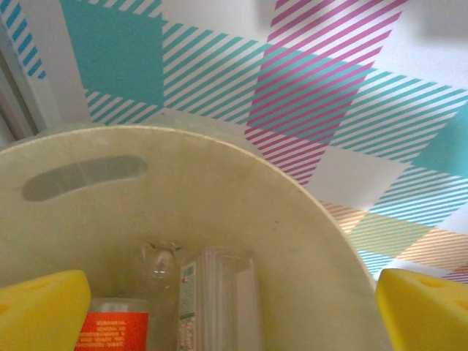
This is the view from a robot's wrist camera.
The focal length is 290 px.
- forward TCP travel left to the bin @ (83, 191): 5.1 in
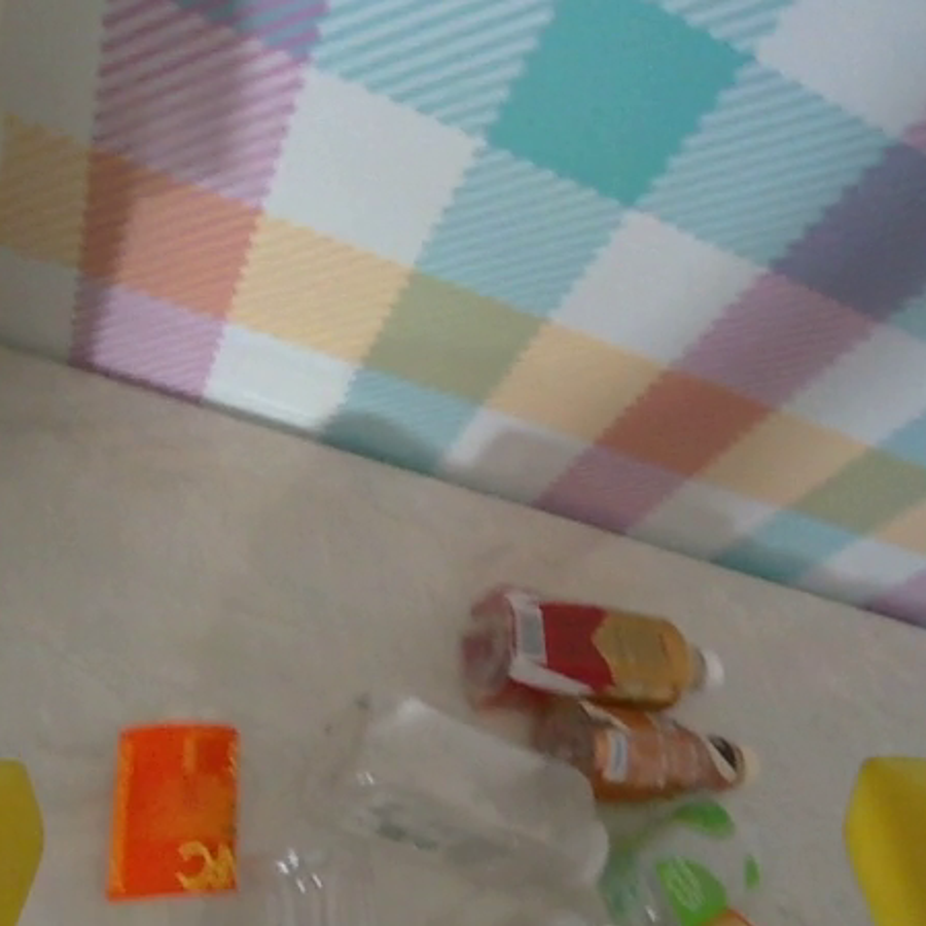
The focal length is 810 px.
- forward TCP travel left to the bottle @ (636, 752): 11.7 in
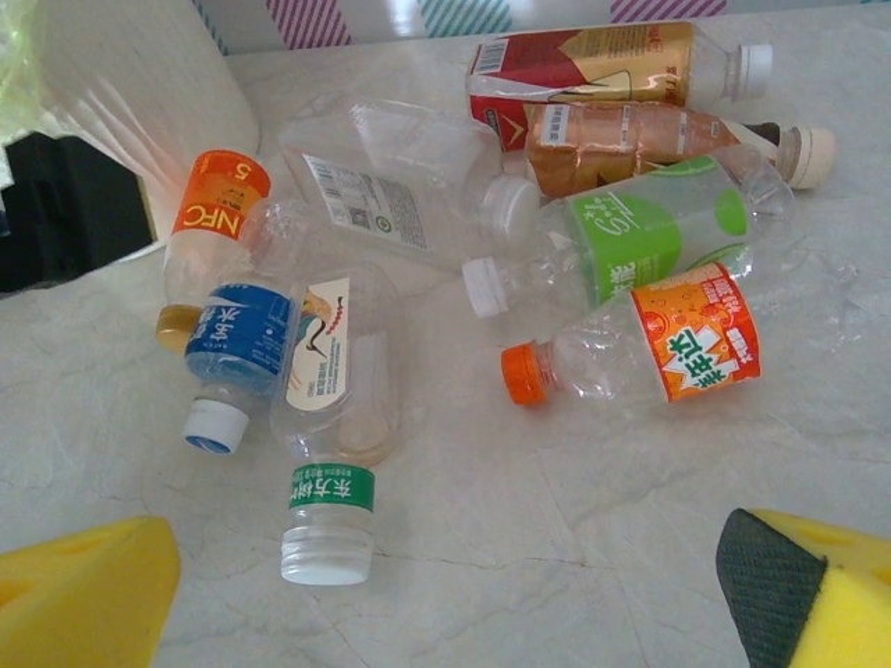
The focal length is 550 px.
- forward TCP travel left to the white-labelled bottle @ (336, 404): 5.9 in
